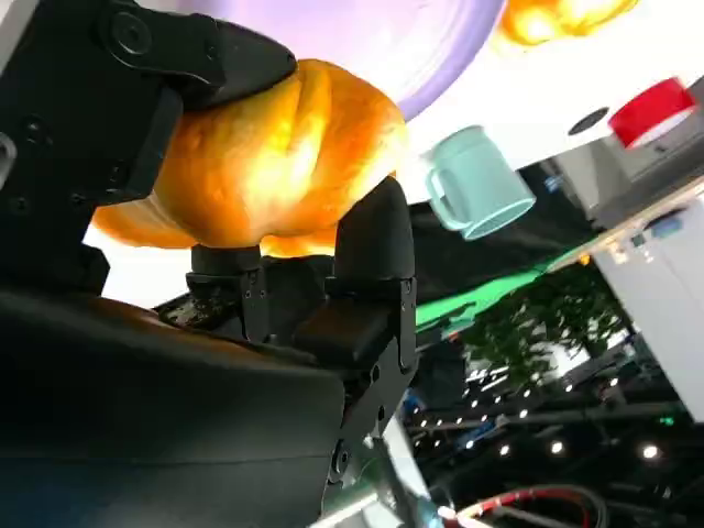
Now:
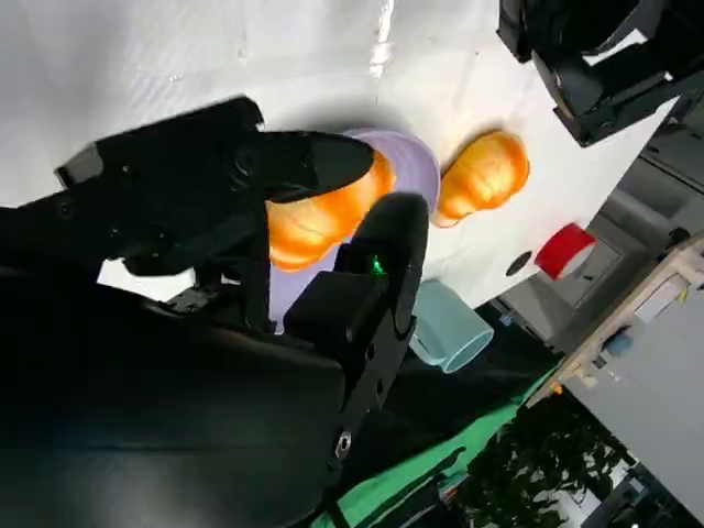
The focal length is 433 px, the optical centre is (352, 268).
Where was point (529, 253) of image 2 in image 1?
[605, 111]
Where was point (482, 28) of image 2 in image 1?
out of view
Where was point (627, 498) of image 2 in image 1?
[615, 359]
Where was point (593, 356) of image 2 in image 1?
[633, 234]
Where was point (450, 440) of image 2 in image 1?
[462, 296]
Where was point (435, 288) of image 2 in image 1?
[475, 140]
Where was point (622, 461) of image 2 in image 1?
[624, 330]
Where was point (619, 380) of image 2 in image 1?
[652, 261]
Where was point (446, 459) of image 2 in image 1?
[454, 310]
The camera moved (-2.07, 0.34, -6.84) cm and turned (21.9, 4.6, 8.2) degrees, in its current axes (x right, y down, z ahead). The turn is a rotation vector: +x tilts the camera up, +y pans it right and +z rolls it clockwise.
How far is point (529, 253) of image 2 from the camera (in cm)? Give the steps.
In image 1: (605, 111)
Lens distortion: small
With the camera's turn undone = (605, 111) rotated by (-21.9, -4.6, -8.2) degrees = (534, 257)
Shift in x = 534 − 529 = 5 px, too small to triangulate
Depth by eye ≈ 69.2 cm
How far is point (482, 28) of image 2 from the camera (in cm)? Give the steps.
In image 1: out of view, so can't triangulate
Depth by eye ≈ 28.9 cm
